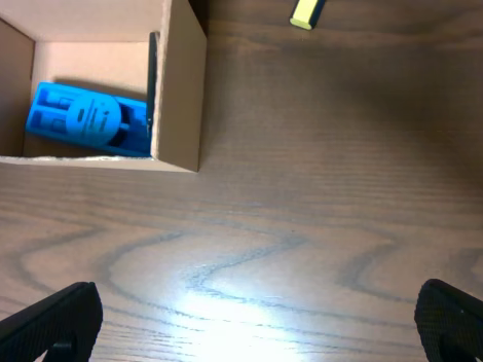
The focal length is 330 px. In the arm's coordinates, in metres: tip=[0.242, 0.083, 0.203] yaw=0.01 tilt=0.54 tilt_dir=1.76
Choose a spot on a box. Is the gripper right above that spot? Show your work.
Box: at (8, 44)
Spot straight below the gripper: (281, 244)
Offset right in the picture ≈ -0.259 m
Offset up in the picture ≈ 0.188 m
Picture right, in the arm's axes = (cos(yaw), sin(yaw)) = (cos(0.01), sin(0.01)) = (1.000, 0.010)
Picture up, in the arm's axes = (-sin(yaw), cos(yaw)) = (-0.010, 1.000)
Move = offset right × picture right + offset up × picture up = -0.259 × (1.000, 0.010) + 0.188 × (-0.010, 1.000) = (-0.261, 0.185) m
Goal = tip + move = (0.242, 0.083) + (-0.261, 0.185) = (-0.019, 0.268) m
Length of the move = √((-0.261)² + 0.185²) = 0.320 m
Lined up (within 0.02 m)? 0.320 ≥ 0.02, so no
